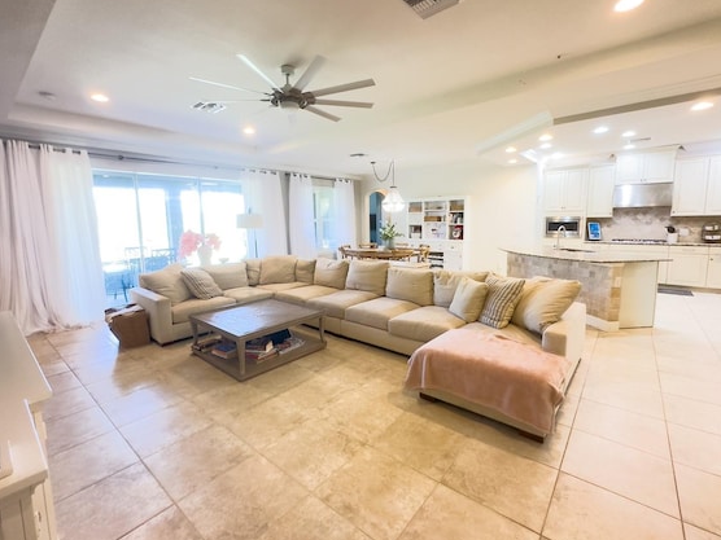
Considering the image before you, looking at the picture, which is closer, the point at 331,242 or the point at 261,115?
the point at 261,115

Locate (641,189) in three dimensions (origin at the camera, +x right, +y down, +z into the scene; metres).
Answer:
(5.14, -1.50, 6.26)

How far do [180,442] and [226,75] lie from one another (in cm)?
289

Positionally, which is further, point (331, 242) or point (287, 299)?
point (331, 242)

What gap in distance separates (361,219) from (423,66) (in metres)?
6.41

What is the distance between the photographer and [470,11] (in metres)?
2.06

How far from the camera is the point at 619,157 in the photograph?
6192mm

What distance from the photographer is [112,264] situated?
504cm

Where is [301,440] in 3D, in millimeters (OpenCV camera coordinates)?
(-380, 1078, 2144)

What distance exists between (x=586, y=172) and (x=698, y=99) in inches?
133

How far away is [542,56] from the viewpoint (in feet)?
8.75

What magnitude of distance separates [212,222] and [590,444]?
19.9 ft

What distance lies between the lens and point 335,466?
1.93m

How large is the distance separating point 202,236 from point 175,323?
1.66 m

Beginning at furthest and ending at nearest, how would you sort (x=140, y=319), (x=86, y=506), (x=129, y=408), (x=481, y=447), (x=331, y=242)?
1. (x=331, y=242)
2. (x=140, y=319)
3. (x=129, y=408)
4. (x=481, y=447)
5. (x=86, y=506)

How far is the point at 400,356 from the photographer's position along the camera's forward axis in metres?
3.38

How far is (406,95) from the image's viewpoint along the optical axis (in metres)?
3.44

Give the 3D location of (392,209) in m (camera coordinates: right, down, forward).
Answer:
(0.55, -1.11, 5.97)

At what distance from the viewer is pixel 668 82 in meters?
2.92

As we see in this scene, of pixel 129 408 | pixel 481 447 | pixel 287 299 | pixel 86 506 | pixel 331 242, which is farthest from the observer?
pixel 331 242

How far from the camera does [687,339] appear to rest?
3.74 meters

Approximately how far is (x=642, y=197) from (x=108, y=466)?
27.2 ft

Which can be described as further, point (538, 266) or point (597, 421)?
point (538, 266)
